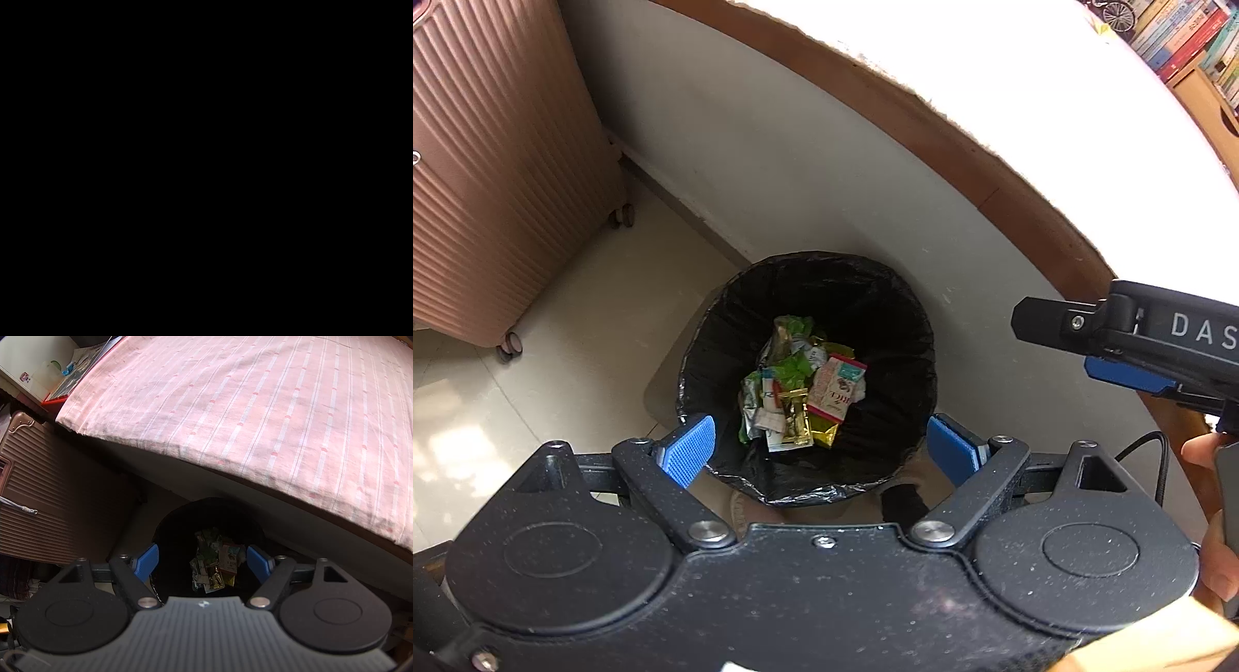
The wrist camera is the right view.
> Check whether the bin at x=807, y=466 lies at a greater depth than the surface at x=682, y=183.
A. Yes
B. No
B.
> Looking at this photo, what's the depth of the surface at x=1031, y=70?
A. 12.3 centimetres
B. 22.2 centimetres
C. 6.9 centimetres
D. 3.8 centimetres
B.
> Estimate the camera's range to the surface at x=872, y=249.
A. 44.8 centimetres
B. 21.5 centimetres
A.
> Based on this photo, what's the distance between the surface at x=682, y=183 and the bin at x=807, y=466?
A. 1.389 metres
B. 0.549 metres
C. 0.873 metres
B.
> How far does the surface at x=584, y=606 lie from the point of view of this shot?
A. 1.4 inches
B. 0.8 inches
A.
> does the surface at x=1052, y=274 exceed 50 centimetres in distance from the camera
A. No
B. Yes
A.
